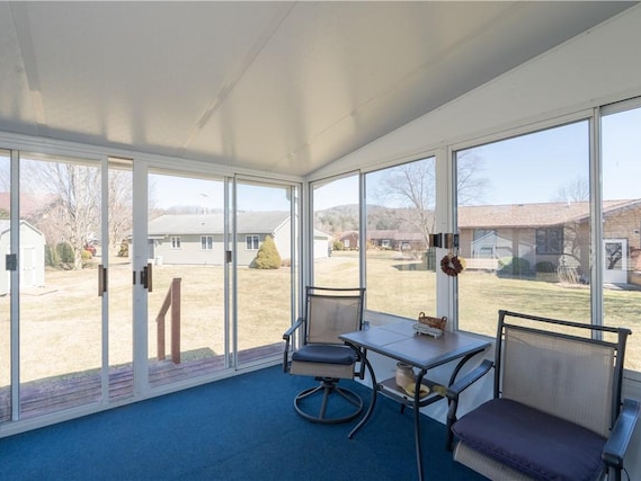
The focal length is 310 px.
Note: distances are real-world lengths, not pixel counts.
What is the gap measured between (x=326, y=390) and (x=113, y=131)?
276 centimetres

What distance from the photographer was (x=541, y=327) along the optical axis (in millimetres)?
2171

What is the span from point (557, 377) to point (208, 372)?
3041mm

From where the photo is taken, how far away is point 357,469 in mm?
2038

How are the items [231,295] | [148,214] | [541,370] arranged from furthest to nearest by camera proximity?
[231,295] → [148,214] → [541,370]

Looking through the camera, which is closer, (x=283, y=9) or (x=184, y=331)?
(x=283, y=9)

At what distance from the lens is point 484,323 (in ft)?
8.06

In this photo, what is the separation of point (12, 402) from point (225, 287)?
6.20 feet

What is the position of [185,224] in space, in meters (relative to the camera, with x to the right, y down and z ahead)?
(-1.43, -0.17, 3.25)

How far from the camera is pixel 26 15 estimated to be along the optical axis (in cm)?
127

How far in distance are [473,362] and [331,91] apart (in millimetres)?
2286

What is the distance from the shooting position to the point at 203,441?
2294 mm

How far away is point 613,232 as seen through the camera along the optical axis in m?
1.87

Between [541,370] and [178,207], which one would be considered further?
[178,207]

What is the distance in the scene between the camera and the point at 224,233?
3482 mm

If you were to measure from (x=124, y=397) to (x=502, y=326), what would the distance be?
128 inches

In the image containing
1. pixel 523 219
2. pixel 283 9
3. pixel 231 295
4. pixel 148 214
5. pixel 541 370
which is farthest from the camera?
pixel 231 295

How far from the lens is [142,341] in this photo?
293 cm

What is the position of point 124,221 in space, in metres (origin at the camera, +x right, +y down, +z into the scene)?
(-1.85, -0.18, 2.89)

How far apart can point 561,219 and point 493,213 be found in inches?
16.5

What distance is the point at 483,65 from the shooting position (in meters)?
2.11

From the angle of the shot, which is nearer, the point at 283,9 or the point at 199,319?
the point at 283,9

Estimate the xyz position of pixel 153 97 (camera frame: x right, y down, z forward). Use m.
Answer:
(-1.07, -0.91, 1.96)
